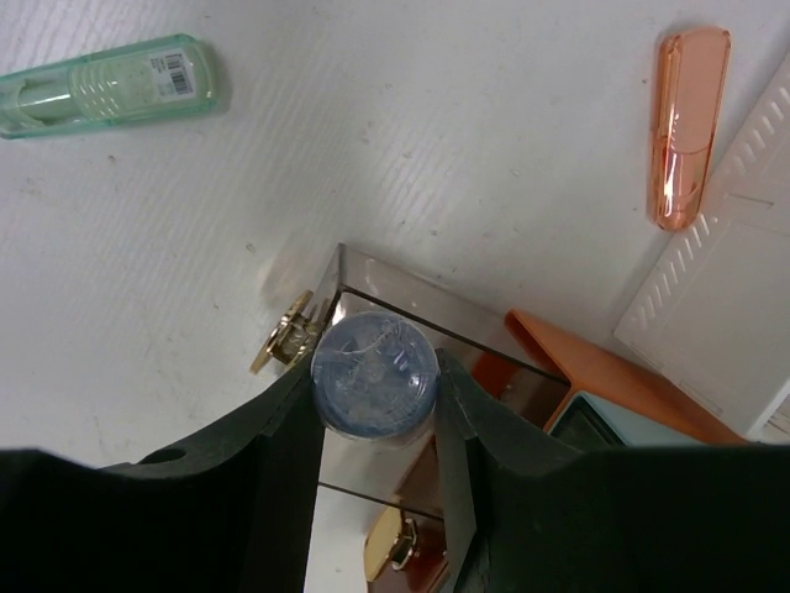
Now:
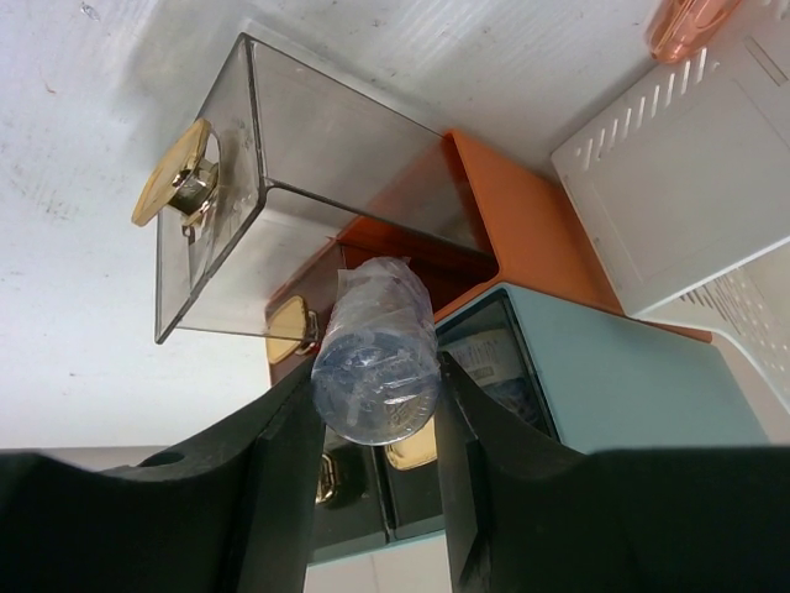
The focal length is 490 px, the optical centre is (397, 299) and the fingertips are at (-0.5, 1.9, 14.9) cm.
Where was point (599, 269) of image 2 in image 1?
[693, 407]
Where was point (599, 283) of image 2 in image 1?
[697, 422]
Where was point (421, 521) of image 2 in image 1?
out of view
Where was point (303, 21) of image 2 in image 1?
[383, 237]
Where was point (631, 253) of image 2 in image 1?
[717, 376]
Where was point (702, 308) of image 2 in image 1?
out of view
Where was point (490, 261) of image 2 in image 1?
[564, 384]
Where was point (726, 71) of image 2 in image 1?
[725, 219]
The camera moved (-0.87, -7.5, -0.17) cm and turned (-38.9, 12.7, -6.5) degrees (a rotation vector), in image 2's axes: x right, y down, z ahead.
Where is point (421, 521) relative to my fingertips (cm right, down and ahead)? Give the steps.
In image 1: out of view, so can't triangulate
Estimated depth ≈ 17.7 cm
Right of the camera = (x − centre x) × depth / focal length = (421 − 397) × 17.7 / 490 = 0.9 cm
Down from the camera = (y − centre y) × depth / focal length = (521 − 299) × 17.7 / 490 = 8.0 cm
From the fingertips = (right, down, depth) − fingertips = (0.9, 8.0, 17.7) − (-0.5, 1.9, 14.9) = (1.4, 6.1, 2.8) cm
Would closing now pinch that exact spot? no
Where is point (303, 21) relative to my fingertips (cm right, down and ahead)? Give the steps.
In image 1: (383, 237)
Lens distortion: small
Without the rotation = (383, 237) rotated by (38.9, -12.7, 6.5) degrees = (272, -235)
Parallax in y = -235 − 21 = -256 px
Pixels from centre = -235 − 299 = -534 px
Depth = (focal length × move down − pixels from centre × move ahead) / parallax = (490 × (-7.5) − (-534) × (-0.17)) / (-256) = (-3675 − 90.78) / (-256) = -3765.78 / (-256) = 14.7 cm
Right of the camera ≈ -2.9 cm
Down from the camera ≈ -8.5 cm
From the fingertips = (right, down, depth) − fingertips = (-2.9, -8.5, 14.7) − (-0.5, 1.9, 14.9) = (-2.4, -10.4, -0.2) cm
Would closing now pinch that exact spot? no
